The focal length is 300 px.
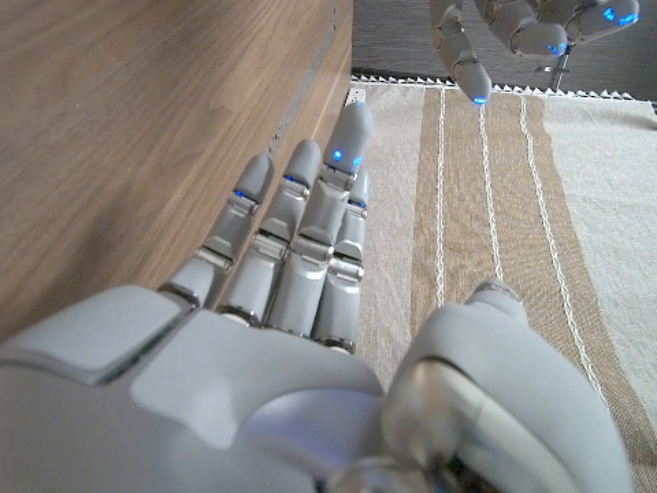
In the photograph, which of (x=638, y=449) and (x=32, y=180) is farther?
(x=638, y=449)

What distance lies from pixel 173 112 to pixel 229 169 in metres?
0.086

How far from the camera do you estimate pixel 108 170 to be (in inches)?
6.67

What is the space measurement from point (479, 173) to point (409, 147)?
177mm

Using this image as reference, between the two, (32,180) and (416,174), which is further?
(416,174)

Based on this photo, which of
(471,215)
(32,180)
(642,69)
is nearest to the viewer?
(32,180)

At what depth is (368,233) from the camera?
2.066 ft

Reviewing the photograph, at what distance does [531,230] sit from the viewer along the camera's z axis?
24.08 inches

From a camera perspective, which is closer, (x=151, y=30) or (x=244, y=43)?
(x=151, y=30)

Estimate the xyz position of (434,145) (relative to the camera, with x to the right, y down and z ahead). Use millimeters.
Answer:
(269, -235, 779)

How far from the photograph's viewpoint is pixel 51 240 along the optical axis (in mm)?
144

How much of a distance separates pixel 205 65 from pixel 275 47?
0.504ft

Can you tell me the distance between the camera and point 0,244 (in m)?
0.125

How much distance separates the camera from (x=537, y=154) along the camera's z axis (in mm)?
744

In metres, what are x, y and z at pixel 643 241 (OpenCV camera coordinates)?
(0.610, -0.008, 0.585)

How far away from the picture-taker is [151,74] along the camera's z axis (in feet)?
0.620

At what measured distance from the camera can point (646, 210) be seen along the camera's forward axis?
630 millimetres

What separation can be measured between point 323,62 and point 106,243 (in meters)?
0.523

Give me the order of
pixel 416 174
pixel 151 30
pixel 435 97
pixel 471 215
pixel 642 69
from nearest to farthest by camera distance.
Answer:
pixel 151 30
pixel 471 215
pixel 416 174
pixel 435 97
pixel 642 69

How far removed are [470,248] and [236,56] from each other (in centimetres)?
50.6

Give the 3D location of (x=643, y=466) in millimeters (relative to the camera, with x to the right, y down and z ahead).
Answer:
(413, 266, 387)

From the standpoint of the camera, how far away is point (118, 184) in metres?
0.176

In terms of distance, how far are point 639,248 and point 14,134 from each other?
0.854 meters
